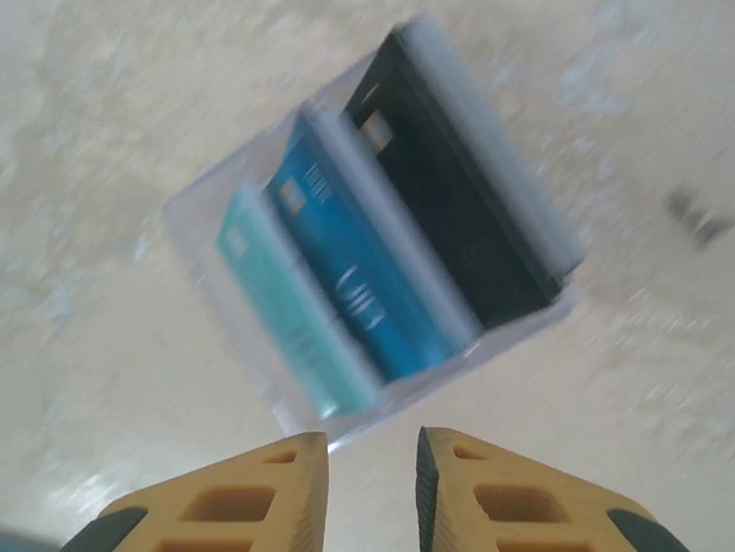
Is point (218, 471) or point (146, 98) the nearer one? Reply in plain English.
point (218, 471)
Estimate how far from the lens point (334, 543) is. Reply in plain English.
It's roughly 0.212 meters from the lens.
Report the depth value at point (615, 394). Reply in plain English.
Approximately 0.211 meters.
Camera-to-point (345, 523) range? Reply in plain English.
0.212 meters.
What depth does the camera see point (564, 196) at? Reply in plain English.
The depth is 0.216 meters.
